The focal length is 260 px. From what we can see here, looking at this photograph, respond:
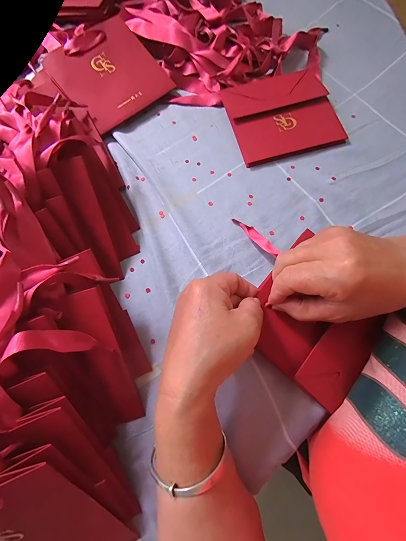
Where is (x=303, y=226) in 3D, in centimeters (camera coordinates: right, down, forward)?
(12.1, -5.3, 31.1)

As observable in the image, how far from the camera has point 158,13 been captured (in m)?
0.415

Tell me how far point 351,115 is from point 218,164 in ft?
0.671

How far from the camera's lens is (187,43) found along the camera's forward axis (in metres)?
0.393

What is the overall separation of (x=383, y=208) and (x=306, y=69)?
0.831 ft

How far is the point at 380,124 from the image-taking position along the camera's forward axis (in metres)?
0.358

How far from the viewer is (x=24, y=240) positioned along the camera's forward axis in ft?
0.729

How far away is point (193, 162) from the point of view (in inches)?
14.15

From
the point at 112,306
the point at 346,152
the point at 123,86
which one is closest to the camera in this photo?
the point at 112,306

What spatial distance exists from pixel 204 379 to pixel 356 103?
1.429 ft

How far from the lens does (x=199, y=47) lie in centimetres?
39.4

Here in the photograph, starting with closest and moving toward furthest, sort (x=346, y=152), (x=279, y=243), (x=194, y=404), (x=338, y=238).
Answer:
(x=194, y=404) < (x=338, y=238) < (x=279, y=243) < (x=346, y=152)

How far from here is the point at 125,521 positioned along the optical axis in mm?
209

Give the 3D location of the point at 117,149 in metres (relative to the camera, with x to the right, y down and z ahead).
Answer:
(-0.123, -0.174, 0.371)

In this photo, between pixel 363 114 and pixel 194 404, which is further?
pixel 363 114

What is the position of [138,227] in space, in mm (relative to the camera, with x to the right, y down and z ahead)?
(-83, -55, 329)

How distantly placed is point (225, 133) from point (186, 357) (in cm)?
32.6

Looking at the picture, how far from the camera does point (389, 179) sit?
326 millimetres

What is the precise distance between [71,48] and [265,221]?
0.394 meters

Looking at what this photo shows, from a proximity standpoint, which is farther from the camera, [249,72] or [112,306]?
[249,72]

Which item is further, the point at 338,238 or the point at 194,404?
the point at 338,238

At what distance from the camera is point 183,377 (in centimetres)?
16.9

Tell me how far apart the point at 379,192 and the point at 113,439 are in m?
0.407
